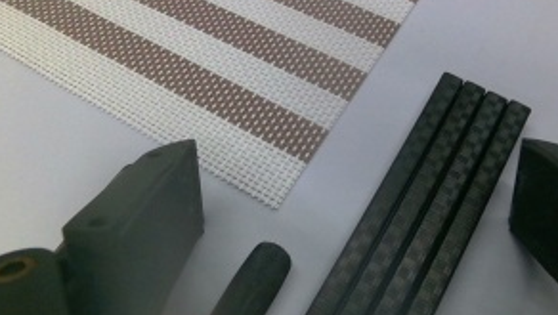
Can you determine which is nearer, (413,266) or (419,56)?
(413,266)

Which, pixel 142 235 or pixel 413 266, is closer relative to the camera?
pixel 142 235

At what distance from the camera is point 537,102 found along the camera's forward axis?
0.111 metres

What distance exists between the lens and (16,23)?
0.140 m

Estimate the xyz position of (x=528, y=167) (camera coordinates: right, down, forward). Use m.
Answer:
(0.050, 0.002, 0.078)

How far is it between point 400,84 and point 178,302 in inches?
3.20

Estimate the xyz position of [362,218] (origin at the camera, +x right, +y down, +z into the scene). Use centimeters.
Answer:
(2.0, 1.4, 9.7)

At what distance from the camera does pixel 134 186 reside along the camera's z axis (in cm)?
7.2

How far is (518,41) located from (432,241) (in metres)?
0.074

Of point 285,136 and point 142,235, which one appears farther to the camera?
point 285,136

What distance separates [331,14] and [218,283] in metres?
0.088

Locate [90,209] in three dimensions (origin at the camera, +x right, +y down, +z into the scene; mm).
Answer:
(-28, 8, 66)

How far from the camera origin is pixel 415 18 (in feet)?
0.421

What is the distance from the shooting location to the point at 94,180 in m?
0.113

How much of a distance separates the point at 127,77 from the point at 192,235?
0.192ft

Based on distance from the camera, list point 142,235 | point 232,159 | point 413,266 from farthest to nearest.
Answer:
point 232,159
point 413,266
point 142,235

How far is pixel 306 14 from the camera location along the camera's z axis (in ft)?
0.434

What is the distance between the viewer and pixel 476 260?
9.4cm

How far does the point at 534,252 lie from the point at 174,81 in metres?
0.102

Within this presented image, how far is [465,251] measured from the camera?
0.314 feet

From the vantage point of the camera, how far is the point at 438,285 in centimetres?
8.8

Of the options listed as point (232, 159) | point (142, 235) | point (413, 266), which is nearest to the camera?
point (142, 235)

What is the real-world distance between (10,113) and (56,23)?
0.112 ft
